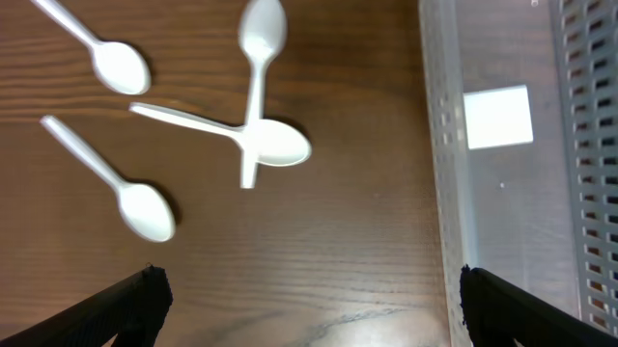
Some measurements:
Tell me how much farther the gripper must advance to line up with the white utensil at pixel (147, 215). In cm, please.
around 15.8 centimeters
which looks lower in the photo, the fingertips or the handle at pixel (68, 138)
the fingertips
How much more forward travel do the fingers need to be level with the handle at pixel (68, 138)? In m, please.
around 0.201 meters
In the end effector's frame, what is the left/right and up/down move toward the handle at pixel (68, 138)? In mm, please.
225 millimeters left, 25 millimeters down
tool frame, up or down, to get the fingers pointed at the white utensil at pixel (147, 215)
down
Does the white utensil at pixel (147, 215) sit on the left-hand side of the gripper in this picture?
yes
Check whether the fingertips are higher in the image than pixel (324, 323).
yes
